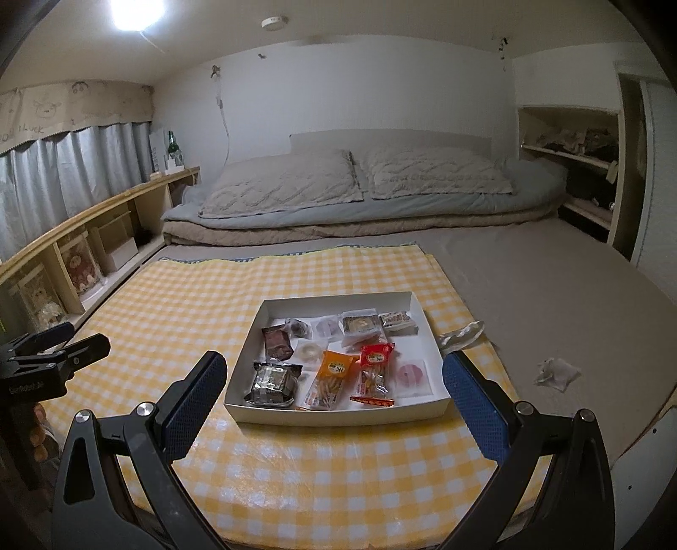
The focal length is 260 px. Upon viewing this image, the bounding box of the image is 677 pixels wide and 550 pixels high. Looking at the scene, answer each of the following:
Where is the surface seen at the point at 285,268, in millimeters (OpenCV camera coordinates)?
(-141, -29, 732)

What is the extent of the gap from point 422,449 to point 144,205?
1403mm

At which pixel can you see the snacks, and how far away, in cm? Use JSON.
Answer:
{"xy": [334, 372], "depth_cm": 36.7}

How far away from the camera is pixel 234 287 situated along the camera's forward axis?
0.66m

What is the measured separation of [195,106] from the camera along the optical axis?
3.449 ft

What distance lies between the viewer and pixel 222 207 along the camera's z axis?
0.99 m

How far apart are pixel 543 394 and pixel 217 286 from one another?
2.577 feet

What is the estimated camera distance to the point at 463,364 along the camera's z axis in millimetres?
92

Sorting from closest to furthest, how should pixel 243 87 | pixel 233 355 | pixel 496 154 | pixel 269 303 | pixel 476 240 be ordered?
pixel 233 355 < pixel 269 303 < pixel 476 240 < pixel 243 87 < pixel 496 154

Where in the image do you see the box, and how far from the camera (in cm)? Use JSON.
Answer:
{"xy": [339, 413], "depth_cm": 29.1}

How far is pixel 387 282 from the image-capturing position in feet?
2.06

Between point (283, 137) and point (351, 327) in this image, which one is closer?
point (351, 327)

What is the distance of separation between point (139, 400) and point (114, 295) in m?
0.47

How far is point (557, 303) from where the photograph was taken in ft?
1.57

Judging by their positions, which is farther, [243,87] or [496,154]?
[496,154]

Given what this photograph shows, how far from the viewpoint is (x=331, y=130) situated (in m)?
1.18

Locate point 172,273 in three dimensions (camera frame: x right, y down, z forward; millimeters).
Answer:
(-532, -15, 739)

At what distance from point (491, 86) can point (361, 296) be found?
4.879ft

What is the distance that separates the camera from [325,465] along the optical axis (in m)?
0.26
